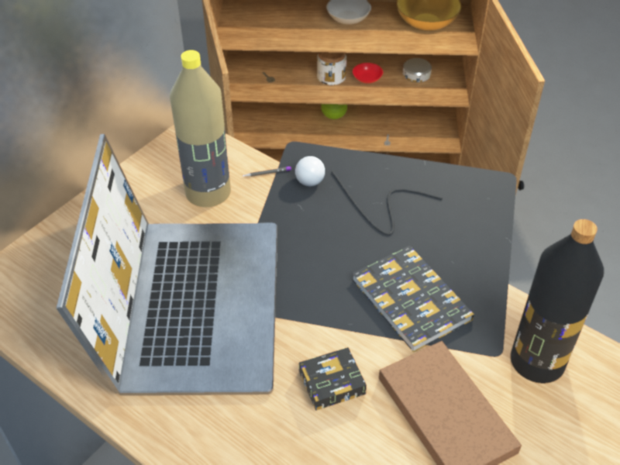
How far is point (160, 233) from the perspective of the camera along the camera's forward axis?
148.3 cm

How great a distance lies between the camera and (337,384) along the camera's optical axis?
124.9 cm

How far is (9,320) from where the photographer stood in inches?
53.84

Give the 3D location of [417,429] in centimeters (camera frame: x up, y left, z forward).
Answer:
(-29.2, -15.9, 121.1)

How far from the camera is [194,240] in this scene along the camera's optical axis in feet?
4.828

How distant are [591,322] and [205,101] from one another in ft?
4.739

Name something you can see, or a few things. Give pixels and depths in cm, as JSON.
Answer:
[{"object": "ball", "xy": [310, 171], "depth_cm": 154.2}]

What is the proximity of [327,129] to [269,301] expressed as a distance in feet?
4.330

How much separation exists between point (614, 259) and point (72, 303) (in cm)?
184.7

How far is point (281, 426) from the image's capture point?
1232mm

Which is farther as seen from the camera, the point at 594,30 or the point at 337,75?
the point at 594,30

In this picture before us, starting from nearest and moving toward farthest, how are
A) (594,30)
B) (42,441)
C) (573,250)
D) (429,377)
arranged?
(573,250) < (429,377) < (42,441) < (594,30)

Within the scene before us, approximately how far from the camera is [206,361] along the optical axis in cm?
129.5

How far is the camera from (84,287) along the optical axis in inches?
46.60

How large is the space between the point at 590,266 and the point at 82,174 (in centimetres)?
94.0

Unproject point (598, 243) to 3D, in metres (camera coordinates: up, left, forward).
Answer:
(-0.035, -0.892, 2.533)

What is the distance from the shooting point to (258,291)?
139.3 cm

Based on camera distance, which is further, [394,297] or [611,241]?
[611,241]
